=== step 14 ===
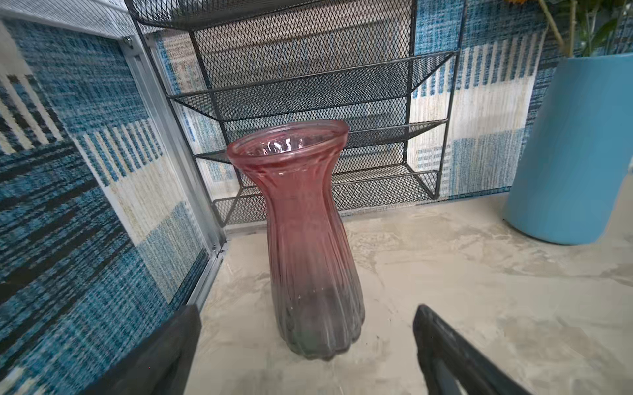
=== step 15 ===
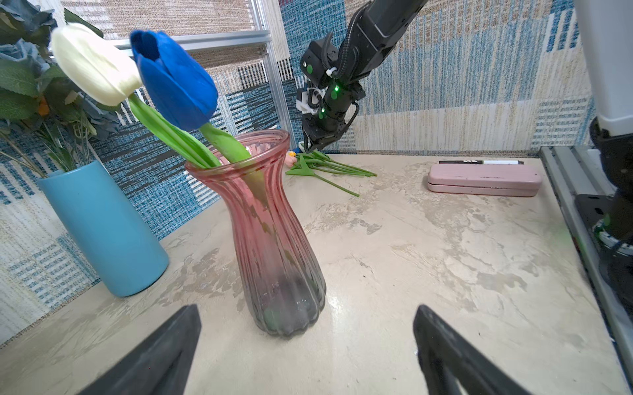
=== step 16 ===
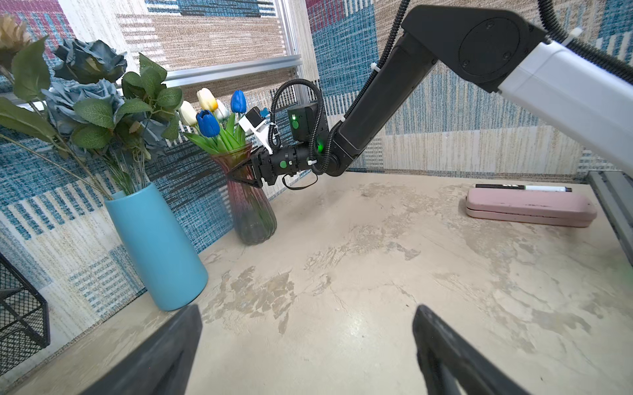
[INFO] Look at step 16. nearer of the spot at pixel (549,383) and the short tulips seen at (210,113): the spot at pixel (549,383)
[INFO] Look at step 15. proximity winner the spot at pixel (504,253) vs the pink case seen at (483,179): the spot at pixel (504,253)
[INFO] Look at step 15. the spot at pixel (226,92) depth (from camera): 0.690 metres
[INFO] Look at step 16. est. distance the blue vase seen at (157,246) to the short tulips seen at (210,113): 0.252 metres
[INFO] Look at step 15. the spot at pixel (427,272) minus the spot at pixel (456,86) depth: -0.235 metres
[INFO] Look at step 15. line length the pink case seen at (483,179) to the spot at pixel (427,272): 0.223 metres
